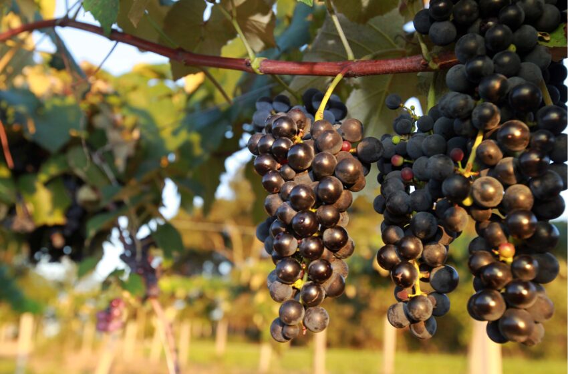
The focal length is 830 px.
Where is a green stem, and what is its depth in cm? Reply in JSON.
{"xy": [238, 31], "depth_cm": 51.2}
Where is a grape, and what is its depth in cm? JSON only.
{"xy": [516, 324], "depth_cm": 35.7}
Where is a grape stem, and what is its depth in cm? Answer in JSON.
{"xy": [329, 94], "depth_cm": 44.9}
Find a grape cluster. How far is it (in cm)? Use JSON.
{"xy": [307, 203], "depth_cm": 42.0}
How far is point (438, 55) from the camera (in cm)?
45.3
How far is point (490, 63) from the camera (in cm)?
39.5
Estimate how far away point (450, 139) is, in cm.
41.7
